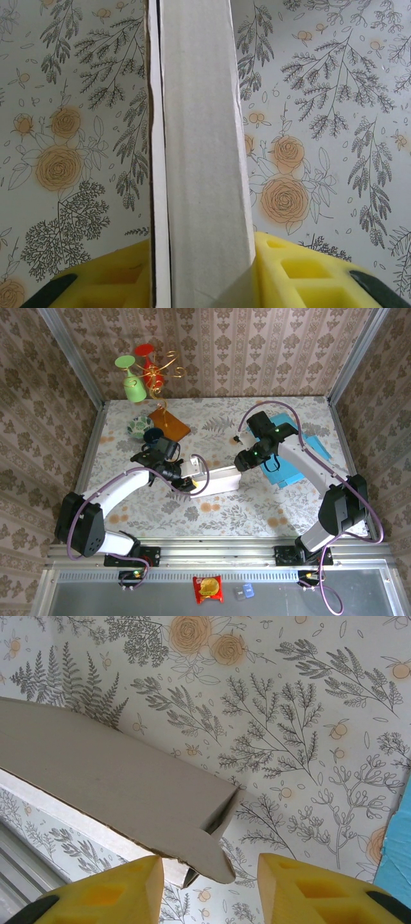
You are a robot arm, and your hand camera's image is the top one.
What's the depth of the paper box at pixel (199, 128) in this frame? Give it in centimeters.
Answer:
7.8 centimeters.
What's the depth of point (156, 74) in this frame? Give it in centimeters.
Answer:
7.8 centimeters.
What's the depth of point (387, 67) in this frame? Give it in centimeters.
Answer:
23.3 centimeters.
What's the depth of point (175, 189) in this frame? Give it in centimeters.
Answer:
7.4 centimeters.
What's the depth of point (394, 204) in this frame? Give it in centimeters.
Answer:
20.4 centimeters.
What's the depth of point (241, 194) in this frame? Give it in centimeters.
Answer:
7.4 centimeters.
